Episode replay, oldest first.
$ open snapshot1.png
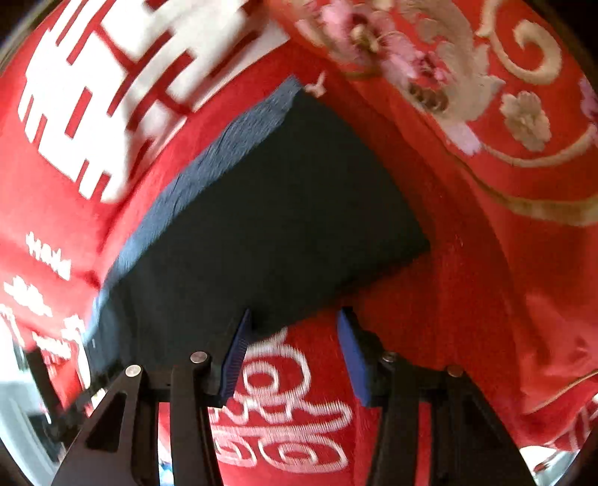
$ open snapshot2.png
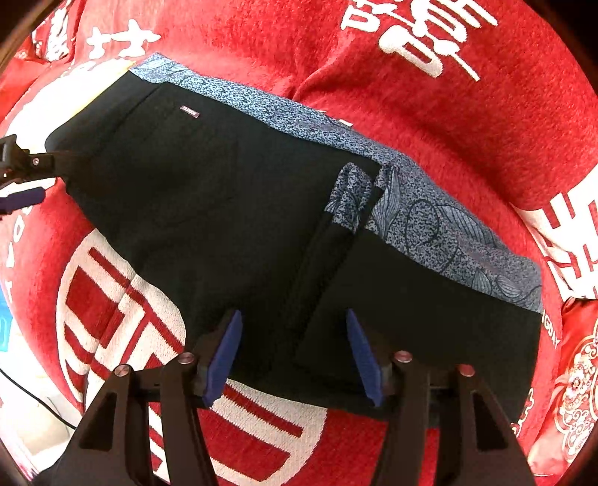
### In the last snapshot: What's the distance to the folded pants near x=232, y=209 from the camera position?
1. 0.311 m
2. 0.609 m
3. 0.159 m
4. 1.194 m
3

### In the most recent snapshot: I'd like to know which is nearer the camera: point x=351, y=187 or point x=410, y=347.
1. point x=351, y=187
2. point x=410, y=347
2

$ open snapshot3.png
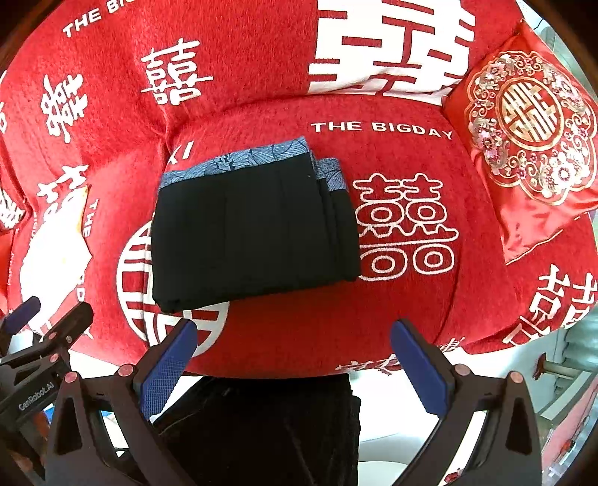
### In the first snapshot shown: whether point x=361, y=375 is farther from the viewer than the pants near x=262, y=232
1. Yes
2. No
2

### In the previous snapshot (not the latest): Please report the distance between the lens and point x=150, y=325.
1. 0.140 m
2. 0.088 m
1

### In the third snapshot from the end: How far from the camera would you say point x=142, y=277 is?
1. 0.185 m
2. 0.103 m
1

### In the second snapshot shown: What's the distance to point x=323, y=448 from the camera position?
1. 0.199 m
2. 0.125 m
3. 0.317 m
2

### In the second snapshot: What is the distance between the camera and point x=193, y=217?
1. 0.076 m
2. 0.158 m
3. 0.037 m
2

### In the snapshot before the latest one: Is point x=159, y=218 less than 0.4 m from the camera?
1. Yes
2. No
1

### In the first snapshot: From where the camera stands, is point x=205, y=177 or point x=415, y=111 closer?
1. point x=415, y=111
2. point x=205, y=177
1

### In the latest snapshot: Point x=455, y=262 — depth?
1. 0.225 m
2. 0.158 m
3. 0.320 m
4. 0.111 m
3

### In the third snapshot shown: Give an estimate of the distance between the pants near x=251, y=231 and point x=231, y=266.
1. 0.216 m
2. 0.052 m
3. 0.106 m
2

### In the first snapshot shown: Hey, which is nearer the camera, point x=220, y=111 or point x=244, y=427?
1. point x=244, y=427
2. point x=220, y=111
1

